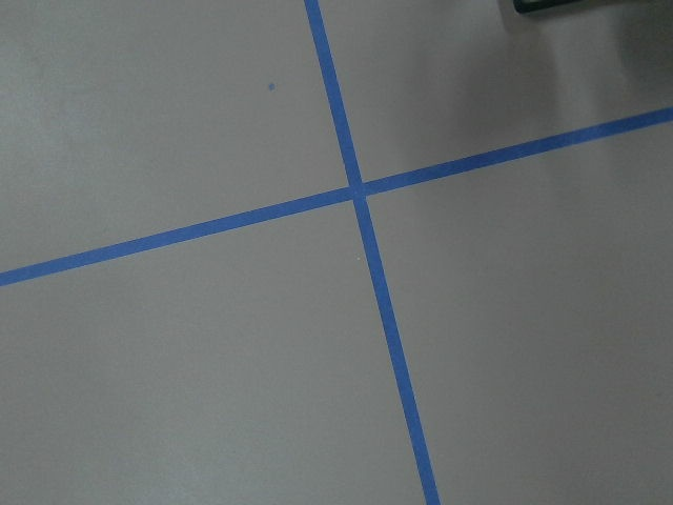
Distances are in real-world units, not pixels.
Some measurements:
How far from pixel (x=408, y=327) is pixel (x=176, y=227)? 7.5 inches
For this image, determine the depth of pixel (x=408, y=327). 14.4 inches
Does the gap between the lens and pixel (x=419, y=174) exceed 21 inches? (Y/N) N
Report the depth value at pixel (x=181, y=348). 14.7 inches
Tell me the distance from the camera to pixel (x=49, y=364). 14.9 inches
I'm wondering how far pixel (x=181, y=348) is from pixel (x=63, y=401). 4.0 inches
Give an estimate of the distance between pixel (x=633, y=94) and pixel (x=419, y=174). 6.5 inches
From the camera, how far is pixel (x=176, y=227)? 14.6 inches
